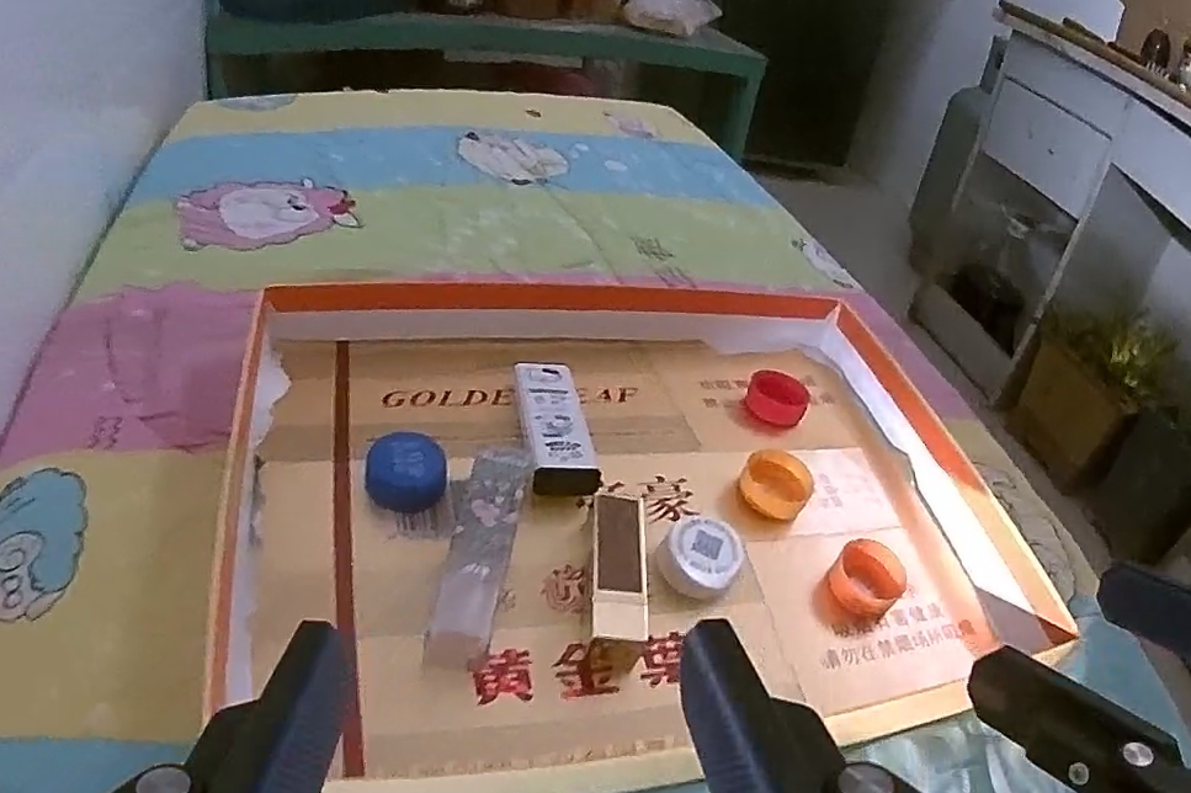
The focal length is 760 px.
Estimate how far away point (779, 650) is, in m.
0.246
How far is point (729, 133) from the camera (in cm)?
109.8
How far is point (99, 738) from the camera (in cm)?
19.0
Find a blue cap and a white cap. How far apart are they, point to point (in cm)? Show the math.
Blue cap: at (402, 466), depth: about 26.5 cm
White cap: at (702, 555), depth: about 25.7 cm
Offset across the image: about 11.0 cm
Depth offset = 26.5 - 25.7 = 0.8 cm
Straight-line distance = sqrt(offset across the image^2 + depth offset^2) = sqrt(11.0^2 + 0.8^2) = 11.0 cm
